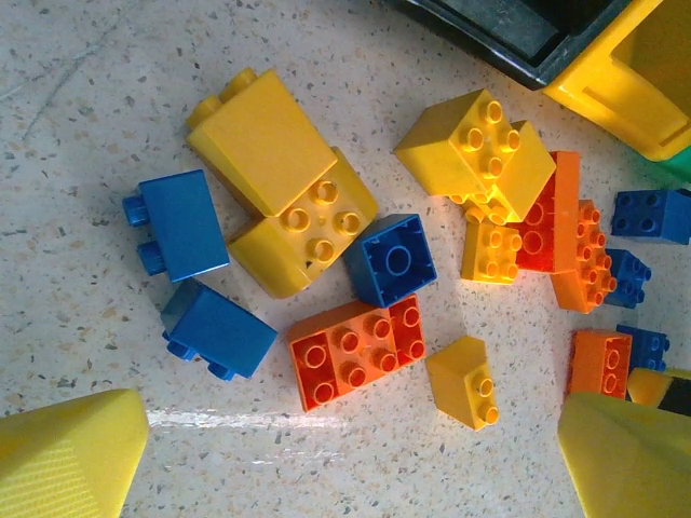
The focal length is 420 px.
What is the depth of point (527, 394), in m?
0.266
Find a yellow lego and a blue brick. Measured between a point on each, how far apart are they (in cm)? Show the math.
Yellow lego: at (461, 382), depth ≈ 20.1 cm
Blue brick: at (390, 264), depth ≈ 18.5 cm
Gap in the image plane ≈ 6.7 cm
Depth gap = 20.1 - 18.5 = 1.6 cm
Distance = sqrt(gap in the image plane^2 + depth gap^2) = sqrt(6.7^2 + 1.6^2) = 6.9 cm
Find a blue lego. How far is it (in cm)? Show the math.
Position in the image: (174, 204)
Edges: (159, 178), (191, 276)
Span in pixels = sqrt((191 - 159)^2 + (276 - 178)^2) = 103 px
True span ≈ 3.1 cm
Depth = focal length * true span / span in pixels = 420 * 3.1 / 103 = 12.6 cm
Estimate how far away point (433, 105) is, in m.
0.210
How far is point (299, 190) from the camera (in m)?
0.146
